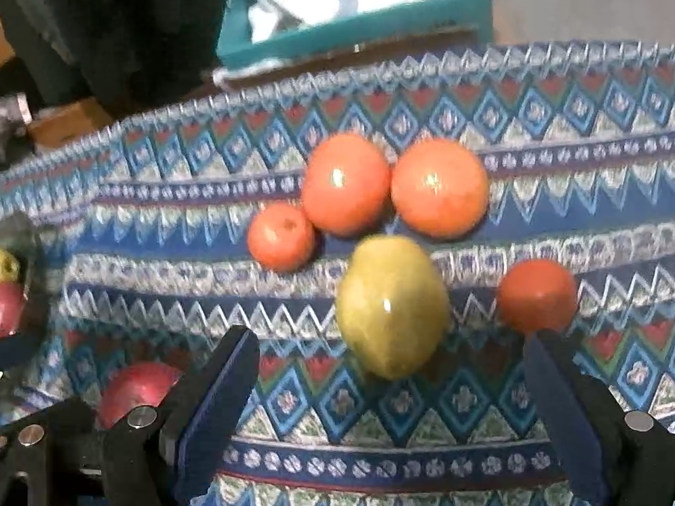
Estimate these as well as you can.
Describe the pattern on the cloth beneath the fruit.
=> The cloth has bands of diamonds, zigzags, triangles and small round motifs.
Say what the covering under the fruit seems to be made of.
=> It seems to be made of woven or printed fabric.
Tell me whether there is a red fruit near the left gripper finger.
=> Yes, a red fruit is partly visible beside the left gripper finger.
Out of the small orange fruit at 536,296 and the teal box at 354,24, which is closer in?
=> the small orange fruit
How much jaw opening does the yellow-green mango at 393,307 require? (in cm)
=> roughly 6.2 cm
